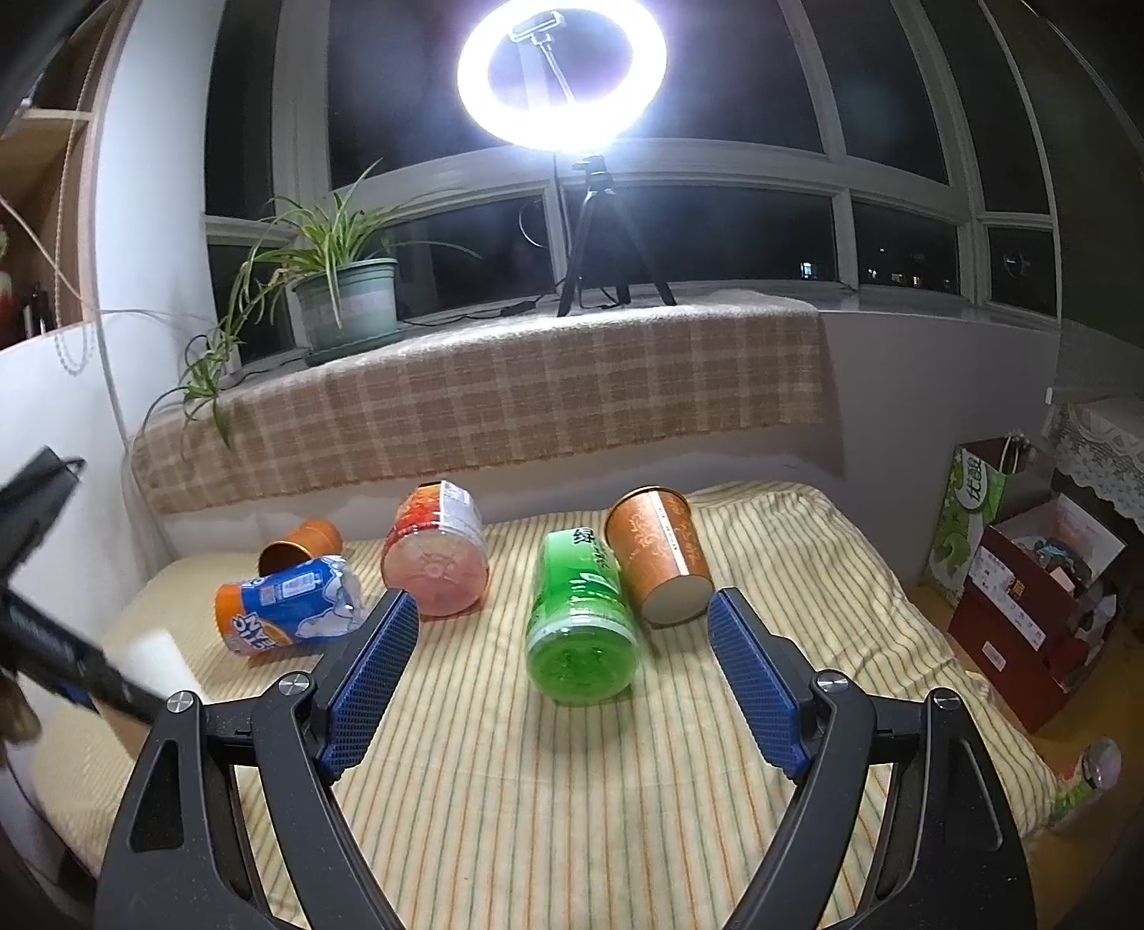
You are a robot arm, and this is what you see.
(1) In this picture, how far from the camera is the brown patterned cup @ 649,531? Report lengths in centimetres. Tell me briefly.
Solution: The brown patterned cup @ 649,531 sits 29.1 cm from the camera.
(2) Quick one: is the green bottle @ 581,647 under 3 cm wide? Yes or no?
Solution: no
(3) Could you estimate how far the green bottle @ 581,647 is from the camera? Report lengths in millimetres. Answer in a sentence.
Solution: From the viewpoint of this photo, the green bottle @ 581,647 is 217 mm away.
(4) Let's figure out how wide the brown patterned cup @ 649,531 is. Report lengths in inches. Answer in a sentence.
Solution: The true width of the brown patterned cup @ 649,531 is 2.2 in.
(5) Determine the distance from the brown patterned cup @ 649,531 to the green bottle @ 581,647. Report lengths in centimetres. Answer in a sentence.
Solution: The direct distance between the brown patterned cup @ 649,531 and the green bottle @ 581,647 works out to 10.3 cm.
